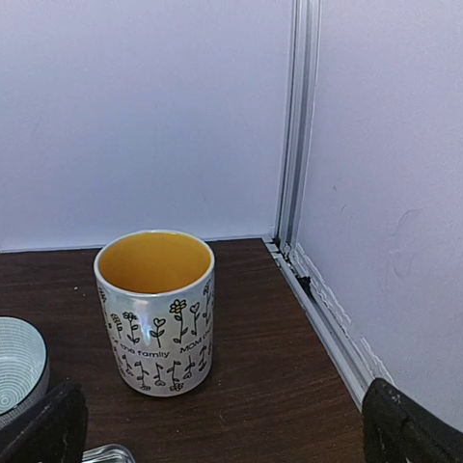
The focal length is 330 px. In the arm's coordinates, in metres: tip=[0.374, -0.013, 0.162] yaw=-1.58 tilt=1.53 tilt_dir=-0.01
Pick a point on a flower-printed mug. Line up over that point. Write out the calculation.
Flower-printed mug: at (153, 275)
Spot straight below the gripper: below the picture
Error right in the picture ≈ -0.057 m
Error up in the picture ≈ 0.170 m
Picture right, in the arm's axes = (cos(yaw), sin(yaw)) = (cos(-1.58), sin(-1.58)) = (-0.009, -1.000)
Picture up, in the arm's axes = (-sin(yaw), cos(yaw)) = (1.000, -0.009)
Move = error right × picture right + error up × picture up = -0.057 × (-0.009, -1.000) + 0.170 × (1.000, -0.009) = (0.171, 0.055) m
Goal = tip + move = (0.374, -0.013) + (0.171, 0.055) = (0.545, 0.042) m
Distance to move = √(0.171² + 0.055²) = 0.180 m
Lined up already (within 0.02 m)? 0.180 ≥ 0.02, so no
